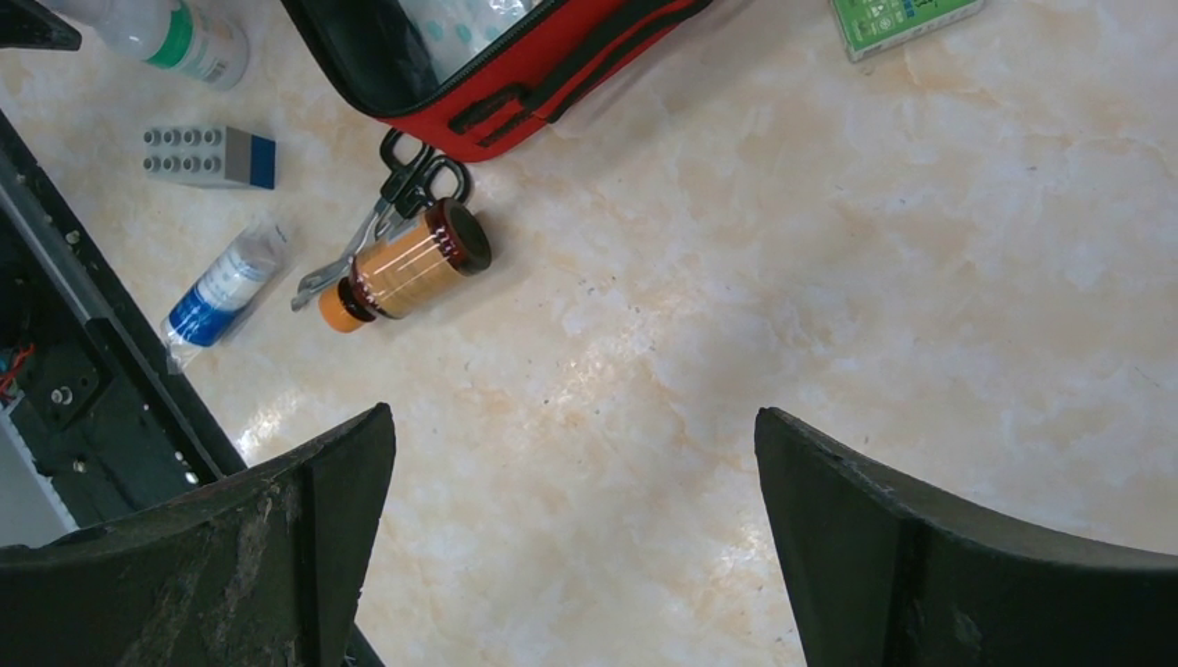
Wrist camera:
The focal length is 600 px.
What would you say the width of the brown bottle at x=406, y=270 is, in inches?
~1.6 inches
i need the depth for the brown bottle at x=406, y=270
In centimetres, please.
~31.8 centimetres
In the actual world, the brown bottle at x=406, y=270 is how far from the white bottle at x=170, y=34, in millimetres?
~203 millimetres
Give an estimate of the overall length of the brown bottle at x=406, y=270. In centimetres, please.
~10.5 centimetres
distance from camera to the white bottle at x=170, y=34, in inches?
~13.5 inches
